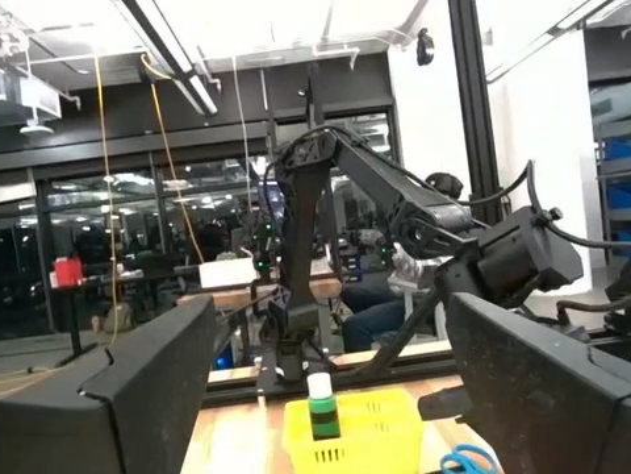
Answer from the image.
(1) which direction does the yellow basket at (377, 445) need to go to line up with the gripper, right or left as seen in the picture?
A) right
B) left
Solution: B
(2) Straight-line distance from the fingertips of the gripper to the green bottle at (321, 399): greater than 21 centimetres?
A) No
B) Yes
Solution: B
